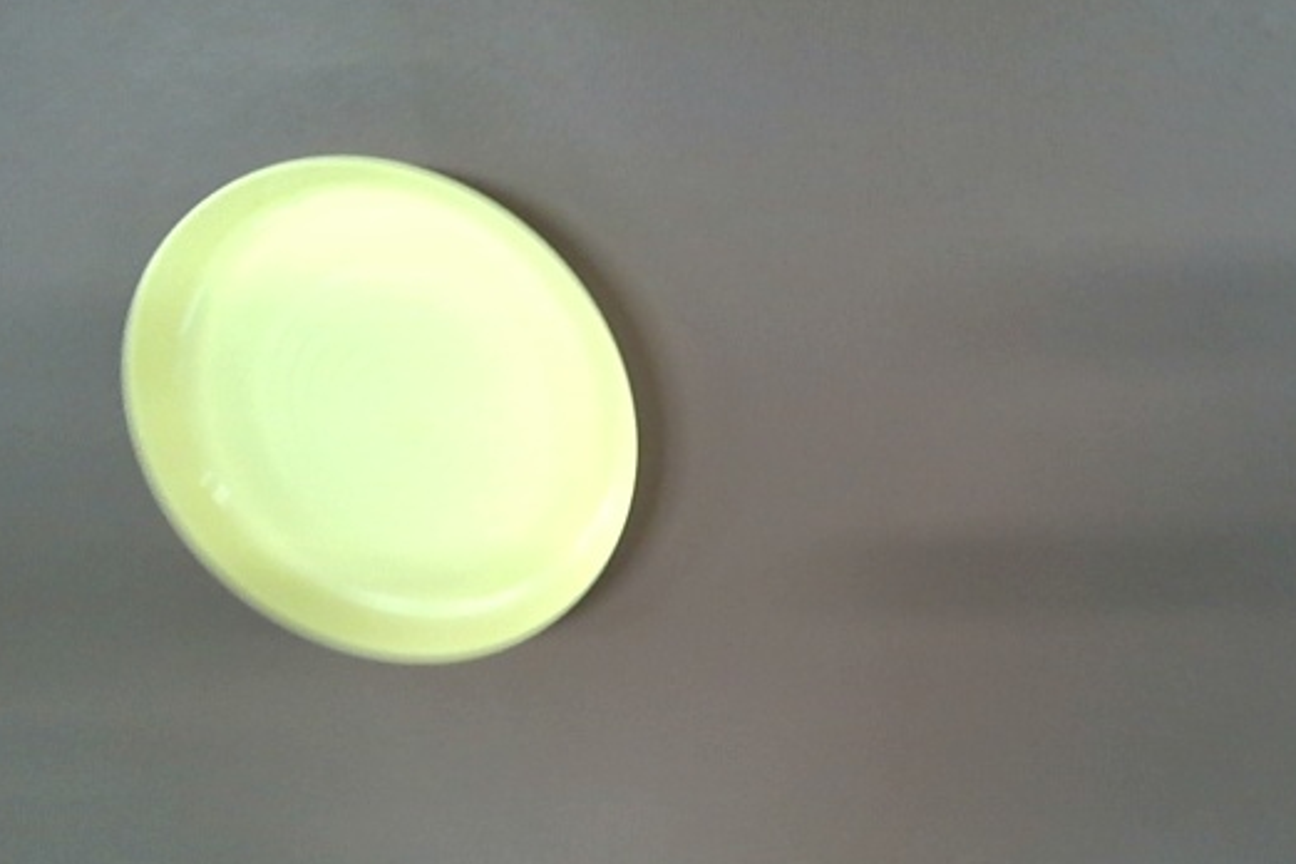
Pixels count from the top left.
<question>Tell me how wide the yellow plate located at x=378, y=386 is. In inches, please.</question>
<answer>Approximately 7.4in</answer>
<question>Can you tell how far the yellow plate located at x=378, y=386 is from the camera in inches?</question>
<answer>Approximately 14.1in</answer>
